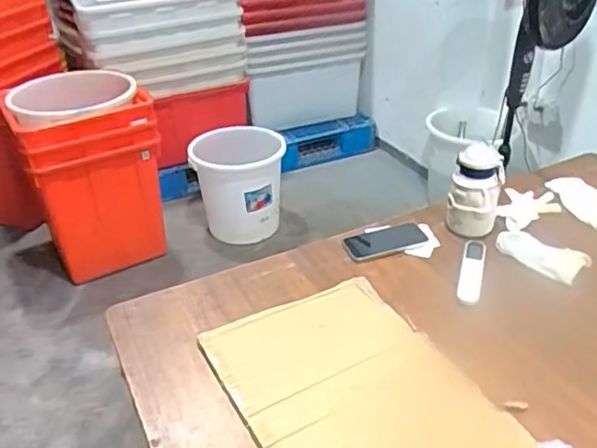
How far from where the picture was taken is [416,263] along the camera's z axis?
1183mm

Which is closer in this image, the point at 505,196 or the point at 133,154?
the point at 505,196

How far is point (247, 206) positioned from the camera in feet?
8.985

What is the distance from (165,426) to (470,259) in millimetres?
693

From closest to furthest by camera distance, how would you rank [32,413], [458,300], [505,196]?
[458,300]
[505,196]
[32,413]

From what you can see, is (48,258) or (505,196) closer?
(505,196)

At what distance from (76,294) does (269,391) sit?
1.462m

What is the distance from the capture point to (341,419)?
802 mm

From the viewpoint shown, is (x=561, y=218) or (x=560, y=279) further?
(x=561, y=218)

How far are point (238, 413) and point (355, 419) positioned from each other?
0.159 meters

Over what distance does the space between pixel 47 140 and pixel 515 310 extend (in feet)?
5.579

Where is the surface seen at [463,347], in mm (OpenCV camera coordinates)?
(272, 204, 977)

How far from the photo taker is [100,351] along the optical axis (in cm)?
188.2

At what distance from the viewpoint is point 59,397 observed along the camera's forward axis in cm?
177.0

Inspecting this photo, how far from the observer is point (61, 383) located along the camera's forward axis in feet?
5.950

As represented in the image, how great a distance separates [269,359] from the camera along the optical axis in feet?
2.916

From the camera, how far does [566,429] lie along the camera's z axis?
0.808m

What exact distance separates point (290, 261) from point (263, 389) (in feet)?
1.149

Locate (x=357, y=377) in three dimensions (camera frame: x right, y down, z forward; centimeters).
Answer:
(8.7, 22.5, 87.2)

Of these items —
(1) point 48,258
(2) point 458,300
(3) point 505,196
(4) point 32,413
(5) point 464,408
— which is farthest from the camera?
(1) point 48,258

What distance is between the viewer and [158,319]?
3.225 feet

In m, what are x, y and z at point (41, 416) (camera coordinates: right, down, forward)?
(-0.751, 0.562, 1.738)

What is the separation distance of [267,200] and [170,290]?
1.711 metres
